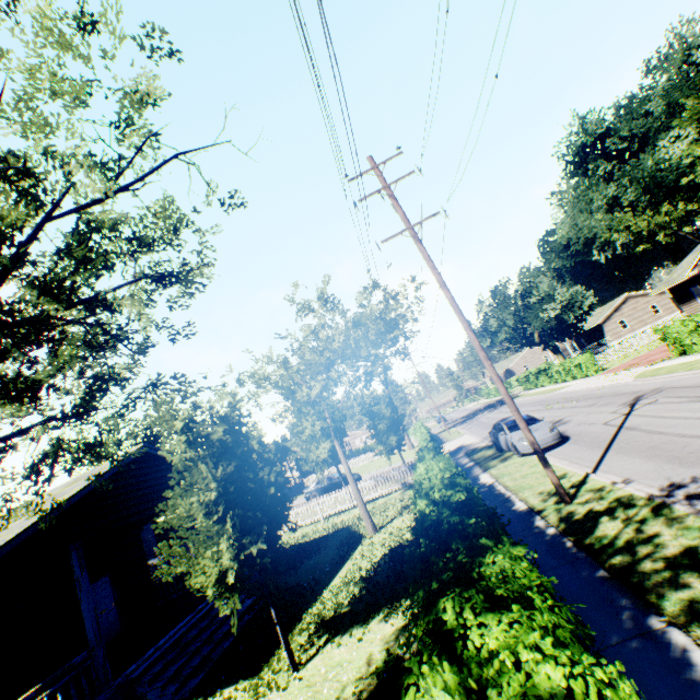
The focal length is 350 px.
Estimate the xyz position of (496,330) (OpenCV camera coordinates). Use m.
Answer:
(17.37, -2.28, 41.62)

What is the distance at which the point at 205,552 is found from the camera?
7.55 meters

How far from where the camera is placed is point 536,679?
2139 mm

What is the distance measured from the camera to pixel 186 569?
7.59 m

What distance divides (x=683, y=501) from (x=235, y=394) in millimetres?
16018

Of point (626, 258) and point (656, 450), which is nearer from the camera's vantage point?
point (656, 450)

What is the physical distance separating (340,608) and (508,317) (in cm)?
3677

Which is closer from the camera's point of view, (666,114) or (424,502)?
(424,502)

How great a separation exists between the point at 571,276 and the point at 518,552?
8480 centimetres

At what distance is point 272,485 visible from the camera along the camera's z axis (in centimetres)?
797

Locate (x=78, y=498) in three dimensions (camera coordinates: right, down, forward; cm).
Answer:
(-706, 385, 909)

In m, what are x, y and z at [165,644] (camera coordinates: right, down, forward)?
(-5.19, 8.30, 9.86)

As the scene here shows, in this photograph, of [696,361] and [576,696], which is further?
[696,361]

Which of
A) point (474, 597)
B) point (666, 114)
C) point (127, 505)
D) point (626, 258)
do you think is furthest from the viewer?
point (626, 258)

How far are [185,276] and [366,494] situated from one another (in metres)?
19.6

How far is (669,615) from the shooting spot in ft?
14.8

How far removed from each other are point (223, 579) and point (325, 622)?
3.28 metres

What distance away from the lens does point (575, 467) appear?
11.7 m

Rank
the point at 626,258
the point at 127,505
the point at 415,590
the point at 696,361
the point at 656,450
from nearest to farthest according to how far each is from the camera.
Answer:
1. the point at 415,590
2. the point at 656,450
3. the point at 127,505
4. the point at 696,361
5. the point at 626,258

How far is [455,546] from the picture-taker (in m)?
4.38

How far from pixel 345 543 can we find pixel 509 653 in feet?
48.3

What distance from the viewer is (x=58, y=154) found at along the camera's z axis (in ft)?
13.0

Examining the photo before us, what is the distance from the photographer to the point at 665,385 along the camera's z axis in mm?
16812
